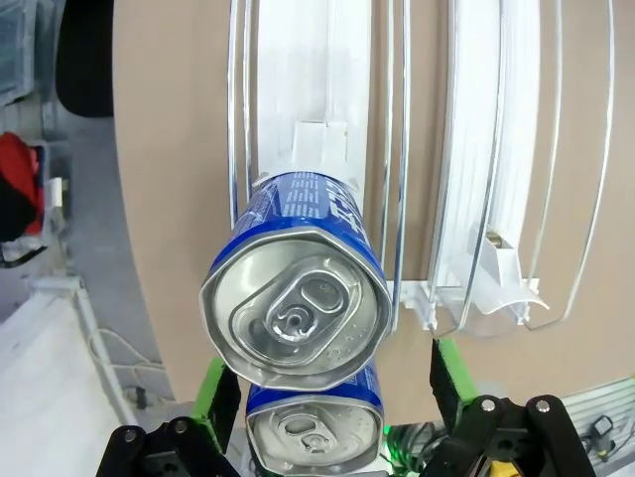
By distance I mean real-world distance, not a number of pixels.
distance the spot at (263, 160) to the spot at (344, 419) = 15.6 centimetres
the spot at (153, 73) depth from viewpoint = 18.8 centimetres
nearest to cam (the spot at (263, 160)|the spot at (54, 430)) = the spot at (263, 160)
proximity winner the spot at (344, 419) vs the spot at (581, 67) = the spot at (344, 419)
sensor-to-spot at (247, 337) distance = 9.5 centimetres
the spot at (338, 199) camera depth = 11.7 centimetres
Distance (the spot at (338, 199), the spot at (581, 67)) = 23.0 centimetres
